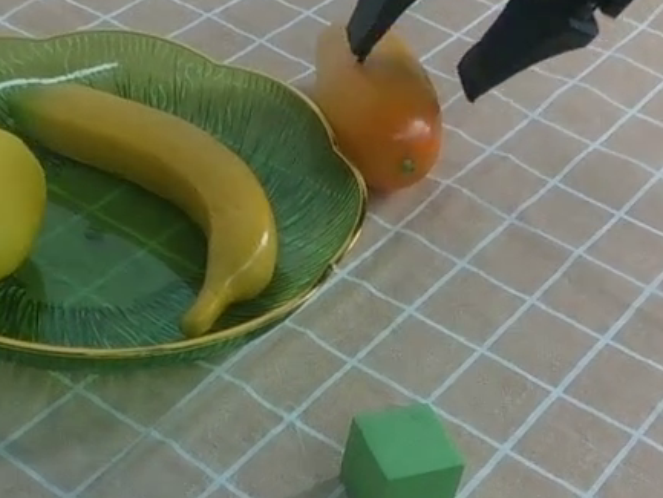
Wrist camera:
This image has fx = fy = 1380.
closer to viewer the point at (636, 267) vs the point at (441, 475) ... The point at (441, 475)
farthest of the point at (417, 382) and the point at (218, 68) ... The point at (218, 68)
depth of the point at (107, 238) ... 0.657 m
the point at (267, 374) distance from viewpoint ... 0.601 m
